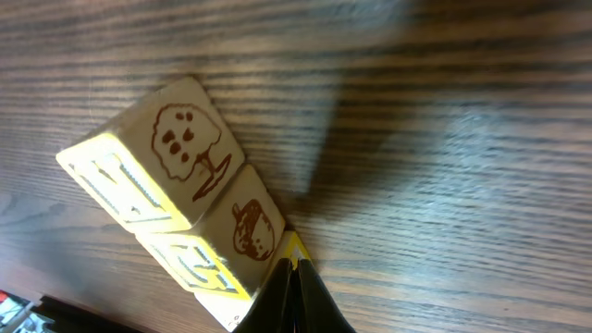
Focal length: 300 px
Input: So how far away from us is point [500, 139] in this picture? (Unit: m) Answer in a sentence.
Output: The range from the camera to point [500, 139] is 0.065 m.
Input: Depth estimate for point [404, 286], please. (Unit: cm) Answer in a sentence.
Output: Point [404, 286] appears at a camera distance of 11.1 cm.
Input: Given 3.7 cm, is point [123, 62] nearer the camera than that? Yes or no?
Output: no
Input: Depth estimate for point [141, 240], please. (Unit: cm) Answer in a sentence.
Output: In camera coordinates, point [141, 240] has a depth of 9.0 cm.
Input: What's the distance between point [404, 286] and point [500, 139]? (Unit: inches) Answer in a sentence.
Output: Between point [404, 286] and point [500, 139], the distance is 2.7 in.
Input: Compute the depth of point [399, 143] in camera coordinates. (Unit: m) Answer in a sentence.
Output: From the lens, point [399, 143] is about 0.074 m away.
